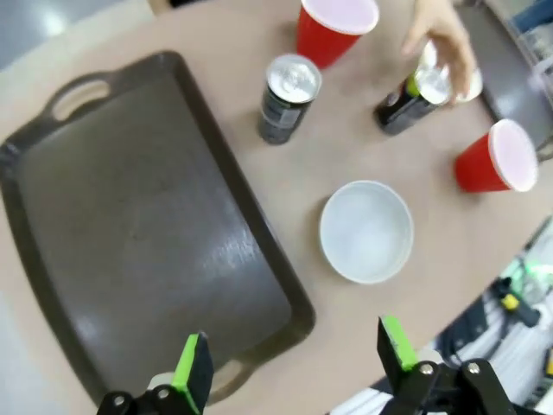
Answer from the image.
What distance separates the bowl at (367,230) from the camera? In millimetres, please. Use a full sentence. From the look of it, the bowl at (367,230) is 383 millimeters from the camera.
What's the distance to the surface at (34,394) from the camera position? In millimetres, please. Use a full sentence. The camera is separated from the surface at (34,394) by 263 millimeters.
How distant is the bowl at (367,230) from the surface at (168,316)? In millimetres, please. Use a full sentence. The Euclidean distance from the surface at (168,316) to the bowl at (367,230) measures 258 millimeters.
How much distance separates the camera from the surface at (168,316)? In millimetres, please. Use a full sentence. The camera is separated from the surface at (168,316) by 313 millimeters.
